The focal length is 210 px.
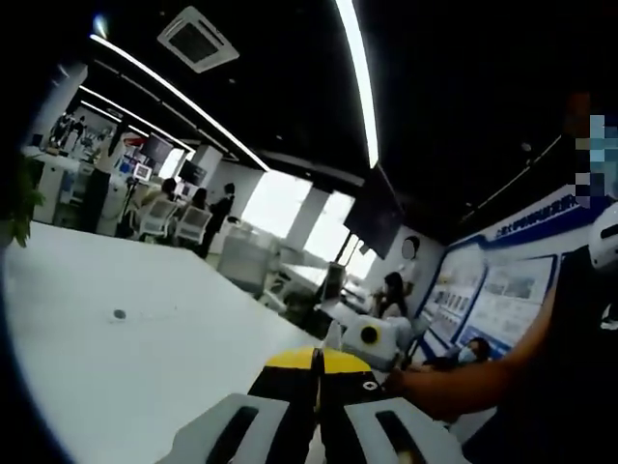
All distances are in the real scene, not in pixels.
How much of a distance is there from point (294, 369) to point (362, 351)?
182 millimetres

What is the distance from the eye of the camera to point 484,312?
1556 millimetres

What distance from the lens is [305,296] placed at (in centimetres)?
232.5

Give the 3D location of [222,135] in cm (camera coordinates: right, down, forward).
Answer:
(-270.4, -323.5, 457.1)

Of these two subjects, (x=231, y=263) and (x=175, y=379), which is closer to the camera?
(x=175, y=379)

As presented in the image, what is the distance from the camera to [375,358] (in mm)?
226

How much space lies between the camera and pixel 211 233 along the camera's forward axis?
127.15 inches

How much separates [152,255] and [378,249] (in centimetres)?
124.9

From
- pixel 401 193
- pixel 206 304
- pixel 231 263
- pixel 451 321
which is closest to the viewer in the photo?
pixel 206 304

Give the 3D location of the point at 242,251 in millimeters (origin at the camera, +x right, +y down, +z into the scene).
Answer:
(-633, -1, 1612)

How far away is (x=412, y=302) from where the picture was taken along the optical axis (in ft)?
13.38

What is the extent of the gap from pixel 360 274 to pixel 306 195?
2522mm

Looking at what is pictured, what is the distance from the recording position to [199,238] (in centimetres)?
285.8

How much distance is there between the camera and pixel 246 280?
1603 millimetres

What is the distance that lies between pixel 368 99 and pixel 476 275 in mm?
2467

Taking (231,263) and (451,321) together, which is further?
(451,321)

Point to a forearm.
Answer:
[474,372]

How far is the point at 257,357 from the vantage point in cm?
54.9
